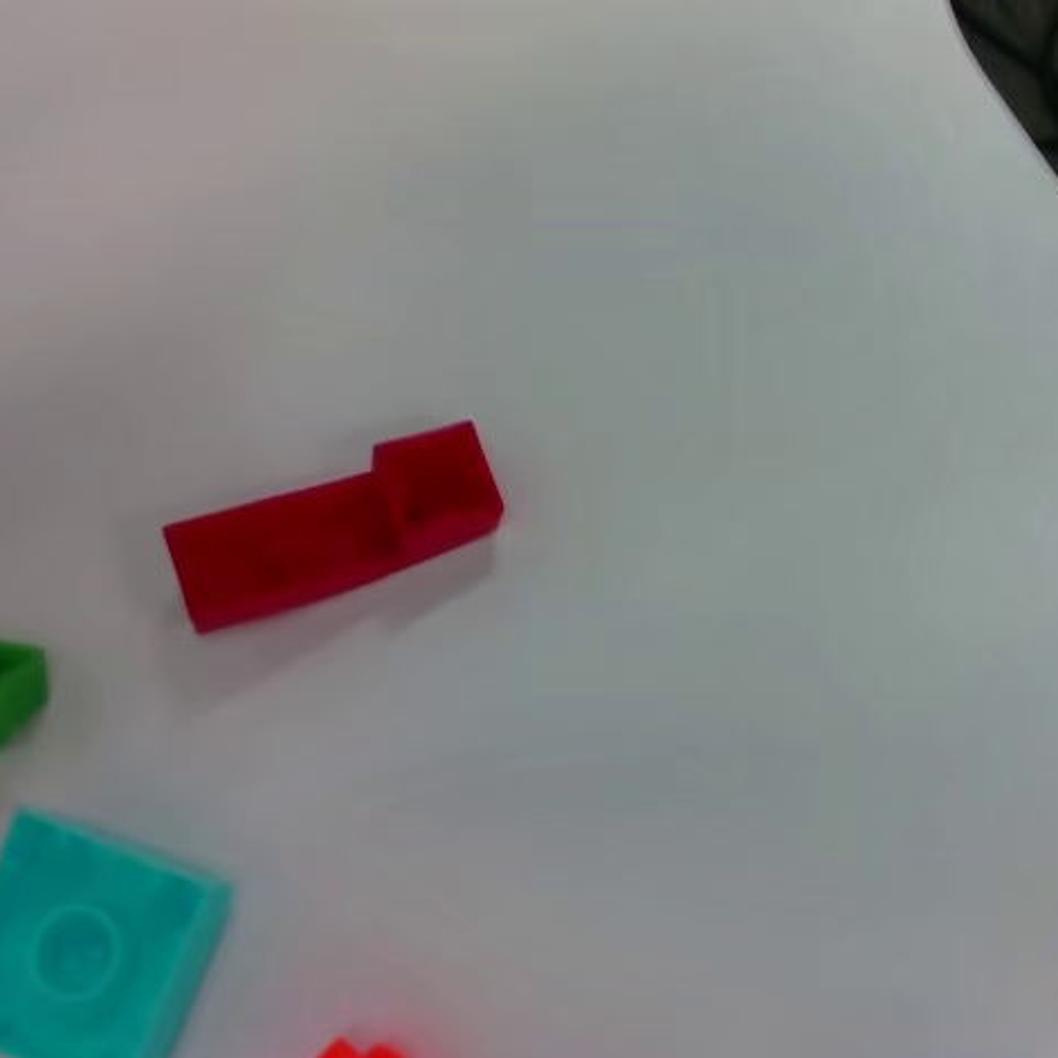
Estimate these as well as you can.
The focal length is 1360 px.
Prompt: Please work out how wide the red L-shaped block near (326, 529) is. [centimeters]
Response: 1.7 cm

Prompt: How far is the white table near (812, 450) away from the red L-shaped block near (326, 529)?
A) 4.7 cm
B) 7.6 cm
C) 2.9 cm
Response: B)

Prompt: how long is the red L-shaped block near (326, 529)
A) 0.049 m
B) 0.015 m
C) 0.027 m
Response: A)

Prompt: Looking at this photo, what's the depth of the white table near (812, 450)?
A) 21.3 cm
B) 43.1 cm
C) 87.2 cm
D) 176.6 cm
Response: A)

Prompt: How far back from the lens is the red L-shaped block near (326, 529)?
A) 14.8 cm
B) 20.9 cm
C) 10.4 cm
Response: B)

